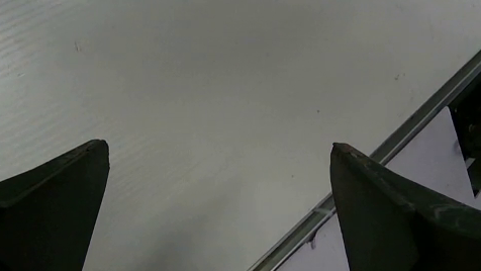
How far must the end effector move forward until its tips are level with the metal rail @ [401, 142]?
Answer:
roughly 5.4 in
